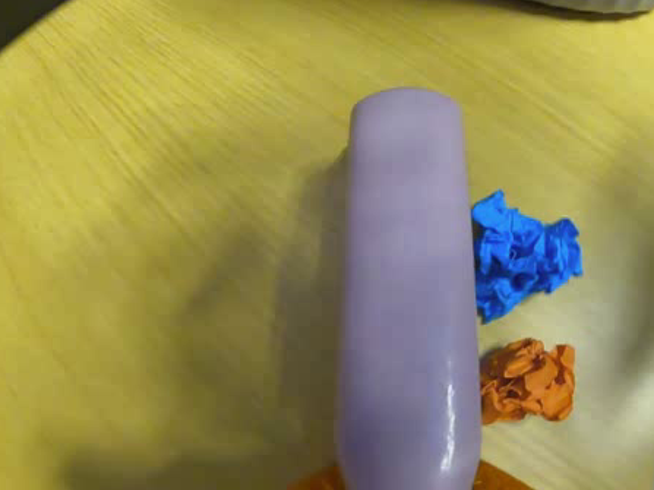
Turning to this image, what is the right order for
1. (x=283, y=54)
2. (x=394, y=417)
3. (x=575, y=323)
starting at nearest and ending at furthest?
(x=394, y=417)
(x=575, y=323)
(x=283, y=54)

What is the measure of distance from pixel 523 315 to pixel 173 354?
152 mm

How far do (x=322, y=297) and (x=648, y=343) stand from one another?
0.482ft

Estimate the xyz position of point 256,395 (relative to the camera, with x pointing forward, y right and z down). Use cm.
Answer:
(18.3, -3.1, 7.0)

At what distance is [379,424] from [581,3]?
0.274 meters

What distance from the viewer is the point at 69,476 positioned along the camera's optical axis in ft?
0.605

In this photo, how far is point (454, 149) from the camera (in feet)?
0.426

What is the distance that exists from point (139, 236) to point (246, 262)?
0.060 m

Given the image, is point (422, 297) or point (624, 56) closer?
point (422, 297)

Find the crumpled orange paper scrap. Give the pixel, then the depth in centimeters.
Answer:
[528,381], 15.5 centimeters

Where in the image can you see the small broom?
(404, 303)

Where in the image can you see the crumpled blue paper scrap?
(524, 253)

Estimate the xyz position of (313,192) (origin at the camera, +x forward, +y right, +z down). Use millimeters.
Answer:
(206, -6, -27)

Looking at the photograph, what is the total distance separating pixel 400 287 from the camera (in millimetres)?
110

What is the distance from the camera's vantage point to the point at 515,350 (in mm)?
162

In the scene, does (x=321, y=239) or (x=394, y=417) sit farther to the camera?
(x=321, y=239)

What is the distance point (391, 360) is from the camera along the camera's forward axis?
103 millimetres

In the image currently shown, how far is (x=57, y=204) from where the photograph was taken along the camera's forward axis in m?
0.233

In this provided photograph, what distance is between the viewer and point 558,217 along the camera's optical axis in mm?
185

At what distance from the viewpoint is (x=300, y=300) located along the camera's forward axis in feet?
0.632
